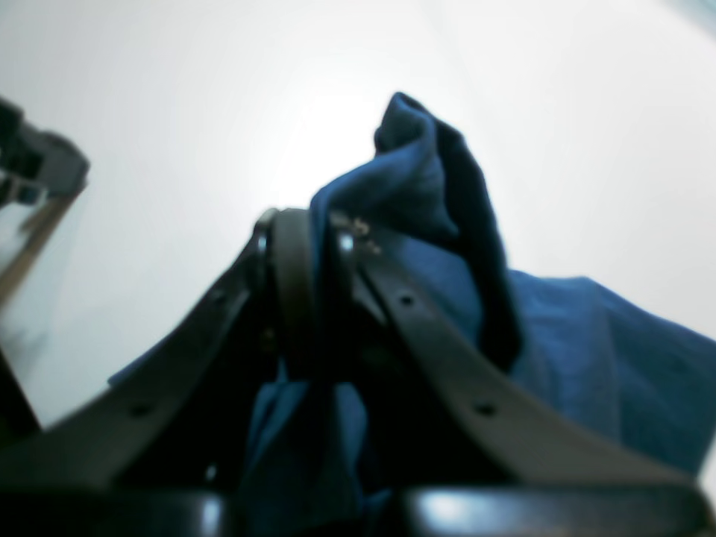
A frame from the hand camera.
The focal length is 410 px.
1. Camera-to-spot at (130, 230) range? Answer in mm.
226 mm
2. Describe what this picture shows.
A black gripper is holding a bunched-up piece of dark blue fabric over a plain white surface, with part of a dark object at the left edge.
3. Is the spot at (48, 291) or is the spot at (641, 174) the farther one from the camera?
the spot at (641, 174)
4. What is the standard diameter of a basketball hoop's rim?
18 inches (about 46 cm)
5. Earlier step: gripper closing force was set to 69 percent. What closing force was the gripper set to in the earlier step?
The gripper closing force was set to 69 percent.
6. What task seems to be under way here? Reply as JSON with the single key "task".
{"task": "picking up or handling a piece of cloth"}
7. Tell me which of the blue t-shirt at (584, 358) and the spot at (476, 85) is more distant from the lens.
the spot at (476, 85)
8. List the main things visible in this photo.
dark blue cloth, black gripper fingers, white surface, dark object at the left edge
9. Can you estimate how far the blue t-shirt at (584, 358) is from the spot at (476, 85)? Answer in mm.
224 mm
